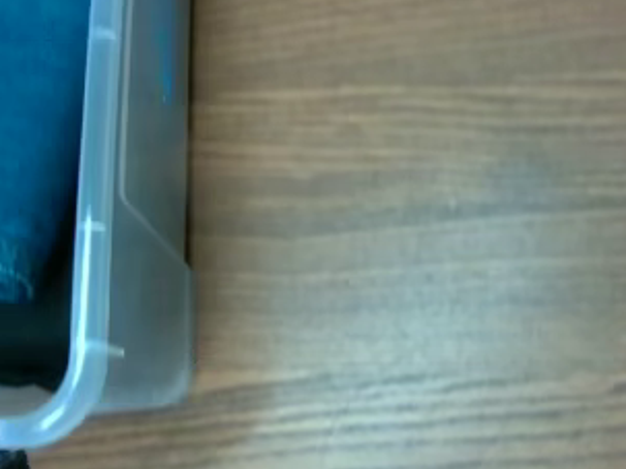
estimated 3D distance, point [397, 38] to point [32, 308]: 25.0 centimetres
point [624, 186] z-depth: 34.2 centimetres
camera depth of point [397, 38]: 39.5 centimetres
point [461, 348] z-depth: 33.6 centimetres
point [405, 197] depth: 36.5 centimetres
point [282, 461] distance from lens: 33.9 centimetres
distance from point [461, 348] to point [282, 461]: 10.8 centimetres
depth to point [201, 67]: 41.7 centimetres
